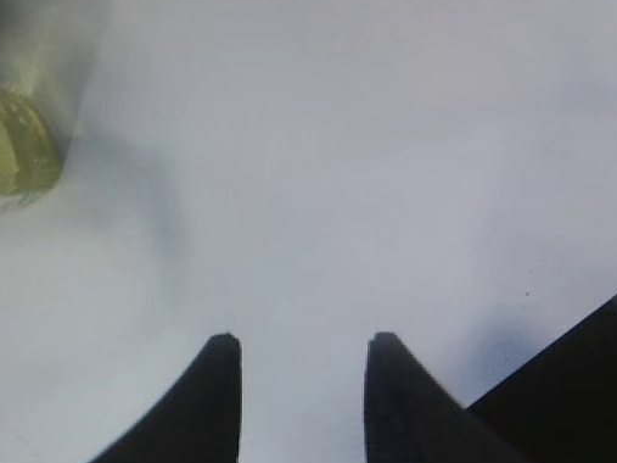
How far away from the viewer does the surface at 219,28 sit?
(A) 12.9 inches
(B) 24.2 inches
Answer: A
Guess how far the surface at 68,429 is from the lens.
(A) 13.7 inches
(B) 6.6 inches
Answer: A
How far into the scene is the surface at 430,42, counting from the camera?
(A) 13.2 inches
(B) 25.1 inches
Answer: A
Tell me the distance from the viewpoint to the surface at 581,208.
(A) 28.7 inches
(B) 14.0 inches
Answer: B
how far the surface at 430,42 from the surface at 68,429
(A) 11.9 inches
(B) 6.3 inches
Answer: A
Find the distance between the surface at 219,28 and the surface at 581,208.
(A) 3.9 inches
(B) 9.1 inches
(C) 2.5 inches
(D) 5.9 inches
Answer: B
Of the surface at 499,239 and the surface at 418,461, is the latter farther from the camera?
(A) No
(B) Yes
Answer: A
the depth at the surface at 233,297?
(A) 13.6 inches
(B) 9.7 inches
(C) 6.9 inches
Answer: A
